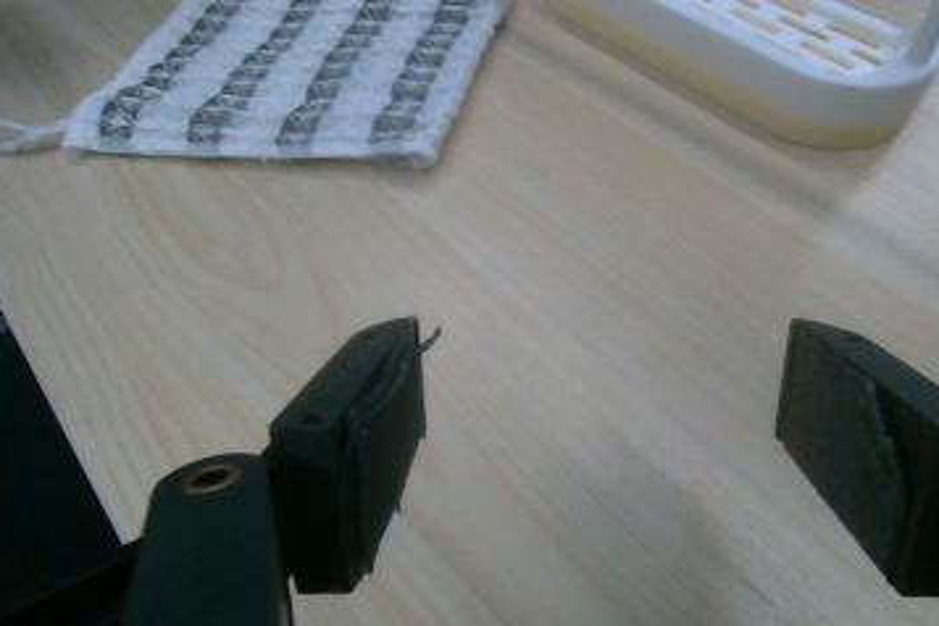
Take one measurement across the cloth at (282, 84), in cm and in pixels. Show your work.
Actual span ≈ 13.6 cm
Edges: (109, 84), (466, 84)
Span in pixels = 466 − 109 = 357 px
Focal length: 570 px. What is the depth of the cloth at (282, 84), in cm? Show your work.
Depth = focal length × actual span / span in pixels = 570 × 13.6 / 357 = 21.7 cm
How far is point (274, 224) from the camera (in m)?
0.18
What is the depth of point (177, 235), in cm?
18.1
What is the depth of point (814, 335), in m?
0.09
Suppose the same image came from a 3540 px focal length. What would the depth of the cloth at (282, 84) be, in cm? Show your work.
Depth = focal length × actual span / span in pixels = 3540 × 13.6 / 357 = 134.9 cm
